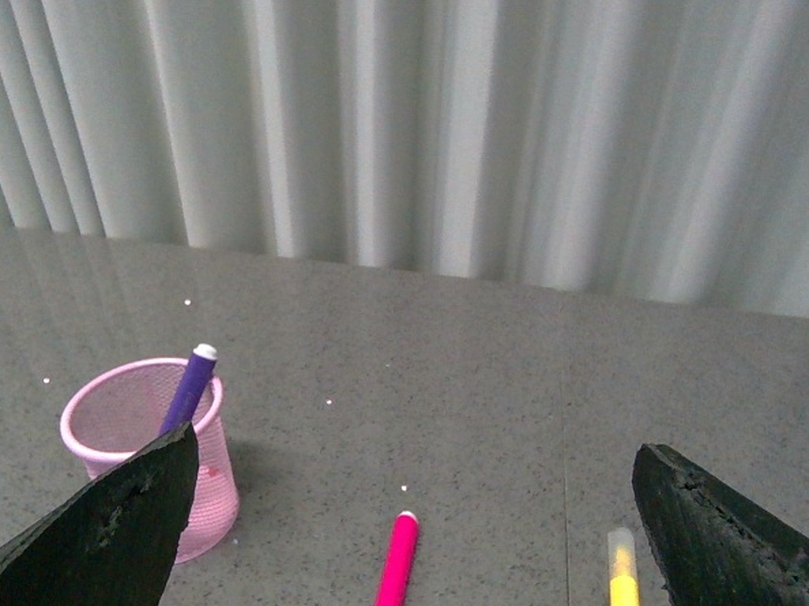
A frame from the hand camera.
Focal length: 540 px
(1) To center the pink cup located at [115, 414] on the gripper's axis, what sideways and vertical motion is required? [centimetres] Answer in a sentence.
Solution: Aligning the claw with the pink cup located at [115, 414] in the gripper frame takes 17.1 cm left and 14.5 cm down.
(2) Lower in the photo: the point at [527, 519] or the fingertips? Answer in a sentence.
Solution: The point at [527, 519] is lower in the photo.
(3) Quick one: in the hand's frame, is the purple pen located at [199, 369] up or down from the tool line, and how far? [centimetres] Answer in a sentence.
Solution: The gripper's vertical error to the purple pen located at [199, 369], expressed in its own frame, is 10.1 cm down.
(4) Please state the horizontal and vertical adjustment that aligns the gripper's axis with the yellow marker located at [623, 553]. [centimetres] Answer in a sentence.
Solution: The sideways and vertical offset from the gripper's axis to the yellow marker located at [623, 553] is 14.3 cm right and 20.9 cm down.
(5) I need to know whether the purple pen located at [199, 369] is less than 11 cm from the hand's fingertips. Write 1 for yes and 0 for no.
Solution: 0
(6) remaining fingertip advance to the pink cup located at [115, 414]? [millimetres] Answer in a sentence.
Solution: Measured along the approach axis, the fingertips are short of the pink cup located at [115, 414] by 191 mm.
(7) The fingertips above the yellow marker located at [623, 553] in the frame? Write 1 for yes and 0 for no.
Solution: 1.
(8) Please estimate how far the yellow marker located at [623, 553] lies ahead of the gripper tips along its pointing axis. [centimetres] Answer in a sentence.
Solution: Along the gripper's pointing direction, the yellow marker located at [623, 553] lies ahead of the fingertips by 13.9 cm.
